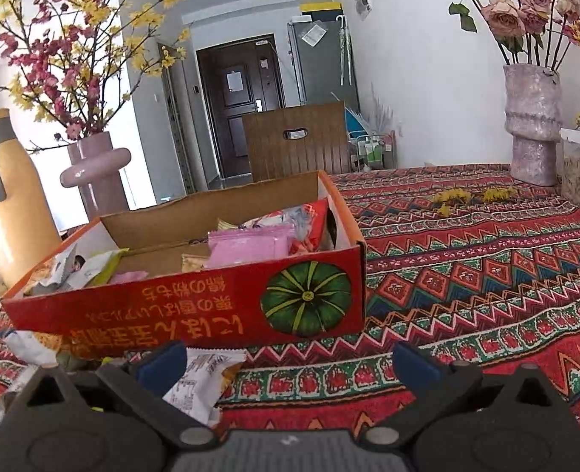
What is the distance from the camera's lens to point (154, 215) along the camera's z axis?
397mm

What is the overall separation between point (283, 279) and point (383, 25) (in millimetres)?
1978

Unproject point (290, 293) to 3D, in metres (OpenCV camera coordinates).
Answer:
(0.000, 0.035, 0.191)

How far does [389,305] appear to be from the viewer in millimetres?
233

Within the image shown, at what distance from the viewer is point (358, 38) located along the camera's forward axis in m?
2.221

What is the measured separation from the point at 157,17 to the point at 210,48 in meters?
4.338

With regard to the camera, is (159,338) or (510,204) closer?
(159,338)

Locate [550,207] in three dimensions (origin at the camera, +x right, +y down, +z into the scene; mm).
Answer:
(397, -56, 362)

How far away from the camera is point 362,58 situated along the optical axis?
2278 millimetres

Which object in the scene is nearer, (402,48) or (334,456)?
(334,456)

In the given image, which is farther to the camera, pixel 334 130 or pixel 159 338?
pixel 334 130

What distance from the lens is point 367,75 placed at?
2.239m

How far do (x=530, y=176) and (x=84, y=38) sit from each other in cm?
86.7

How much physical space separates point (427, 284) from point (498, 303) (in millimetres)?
64

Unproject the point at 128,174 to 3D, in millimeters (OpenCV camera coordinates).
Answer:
(-1470, -594, 2598)

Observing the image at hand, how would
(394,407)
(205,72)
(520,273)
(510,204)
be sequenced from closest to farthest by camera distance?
(394,407) < (520,273) < (510,204) < (205,72)

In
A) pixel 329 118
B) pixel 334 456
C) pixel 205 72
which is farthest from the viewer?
pixel 205 72

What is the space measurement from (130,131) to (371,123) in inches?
81.37

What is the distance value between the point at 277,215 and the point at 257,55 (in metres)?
4.567

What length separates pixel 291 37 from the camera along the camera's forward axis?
2.565 metres

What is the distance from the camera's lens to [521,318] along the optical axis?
0.184 m

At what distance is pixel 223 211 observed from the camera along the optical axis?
1.302 ft

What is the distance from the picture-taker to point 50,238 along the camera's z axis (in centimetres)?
41.4
